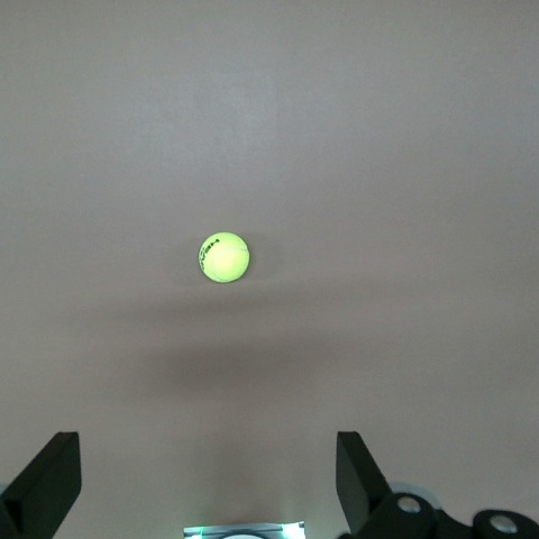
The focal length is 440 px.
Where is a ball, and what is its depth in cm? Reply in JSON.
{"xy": [225, 252], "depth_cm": 54.9}
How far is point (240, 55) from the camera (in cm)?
54.5
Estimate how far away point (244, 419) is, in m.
0.65
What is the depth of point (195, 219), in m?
0.59
